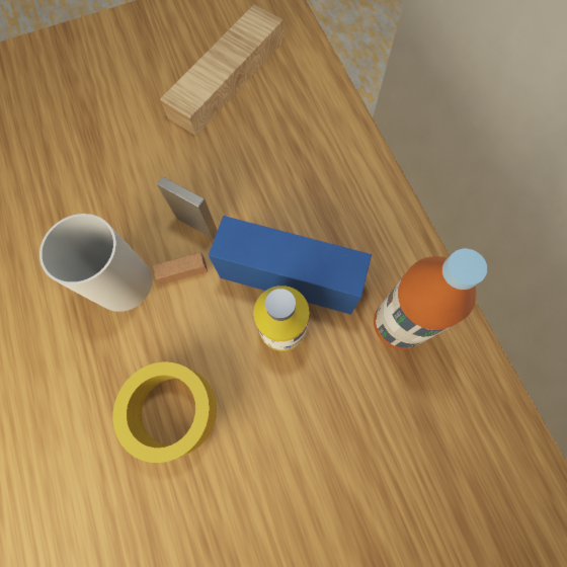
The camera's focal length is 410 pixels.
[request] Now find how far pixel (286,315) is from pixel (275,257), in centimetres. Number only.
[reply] 8.6
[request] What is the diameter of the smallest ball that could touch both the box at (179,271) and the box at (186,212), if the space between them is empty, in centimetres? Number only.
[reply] 3.0
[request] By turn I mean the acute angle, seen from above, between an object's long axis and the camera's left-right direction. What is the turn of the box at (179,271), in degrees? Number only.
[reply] 16
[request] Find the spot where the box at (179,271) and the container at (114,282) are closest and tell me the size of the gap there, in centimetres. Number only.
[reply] 0.9
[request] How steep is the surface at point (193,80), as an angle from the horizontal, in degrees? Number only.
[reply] 0
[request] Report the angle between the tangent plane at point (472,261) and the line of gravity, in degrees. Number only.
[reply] 90
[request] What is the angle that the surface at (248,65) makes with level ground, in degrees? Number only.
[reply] 89
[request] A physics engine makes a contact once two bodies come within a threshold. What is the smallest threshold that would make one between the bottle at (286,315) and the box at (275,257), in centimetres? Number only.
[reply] 1.1
